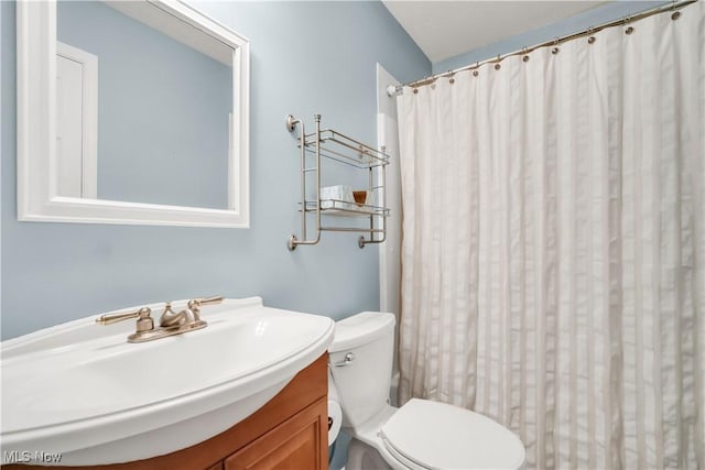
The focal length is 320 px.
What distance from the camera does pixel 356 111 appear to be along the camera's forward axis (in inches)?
62.7

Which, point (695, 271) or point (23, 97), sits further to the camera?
point (695, 271)

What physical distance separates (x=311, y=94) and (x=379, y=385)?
1226 millimetres

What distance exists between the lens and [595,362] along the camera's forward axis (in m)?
1.32

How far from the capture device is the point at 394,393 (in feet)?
5.96

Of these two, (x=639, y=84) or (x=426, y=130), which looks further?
(x=426, y=130)

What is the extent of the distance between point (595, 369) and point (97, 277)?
5.69ft

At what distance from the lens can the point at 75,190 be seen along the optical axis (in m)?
0.70

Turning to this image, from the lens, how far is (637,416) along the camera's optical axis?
125cm

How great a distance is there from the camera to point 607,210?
4.28ft

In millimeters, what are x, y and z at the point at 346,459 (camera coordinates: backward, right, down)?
(-1448, -27, 1009)

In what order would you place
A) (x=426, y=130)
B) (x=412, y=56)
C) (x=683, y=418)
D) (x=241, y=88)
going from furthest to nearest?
(x=412, y=56)
(x=426, y=130)
(x=683, y=418)
(x=241, y=88)

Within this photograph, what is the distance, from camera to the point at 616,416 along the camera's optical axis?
129cm

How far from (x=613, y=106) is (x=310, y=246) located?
4.46 ft

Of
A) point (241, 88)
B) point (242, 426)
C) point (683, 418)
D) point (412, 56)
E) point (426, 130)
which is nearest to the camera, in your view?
point (242, 426)

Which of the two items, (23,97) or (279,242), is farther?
(279,242)

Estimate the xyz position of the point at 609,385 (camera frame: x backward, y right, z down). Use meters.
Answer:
(-1.29, 1.03, 0.60)

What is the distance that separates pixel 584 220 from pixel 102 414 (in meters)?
1.63

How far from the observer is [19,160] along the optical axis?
62 centimetres

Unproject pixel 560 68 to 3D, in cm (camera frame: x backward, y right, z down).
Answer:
(-141, 91, -73)

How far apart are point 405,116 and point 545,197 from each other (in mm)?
839

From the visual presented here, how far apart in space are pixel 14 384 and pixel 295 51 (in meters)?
1.22

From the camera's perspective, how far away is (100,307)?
0.72m
